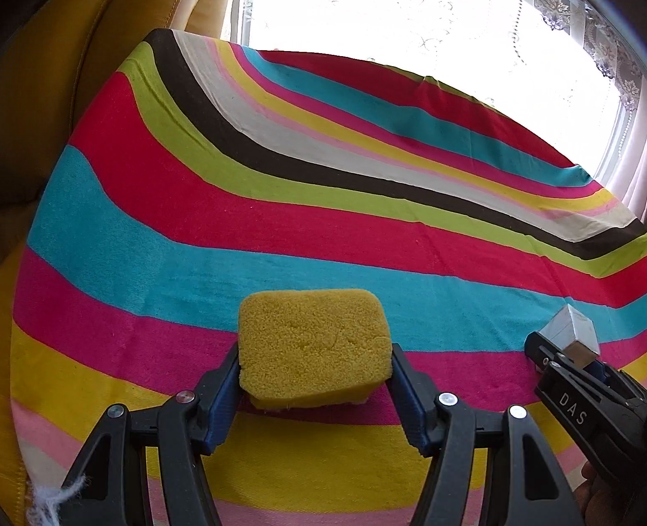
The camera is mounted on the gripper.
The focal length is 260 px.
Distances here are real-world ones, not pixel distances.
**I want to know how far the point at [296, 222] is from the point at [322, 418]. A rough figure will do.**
14 centimeters

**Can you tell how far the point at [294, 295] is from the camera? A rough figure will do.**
11 centimeters

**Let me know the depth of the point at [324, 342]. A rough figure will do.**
10 centimeters

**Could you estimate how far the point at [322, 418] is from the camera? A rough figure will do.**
10 centimeters

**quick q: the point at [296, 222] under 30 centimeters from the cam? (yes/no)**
yes

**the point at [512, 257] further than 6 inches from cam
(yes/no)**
yes

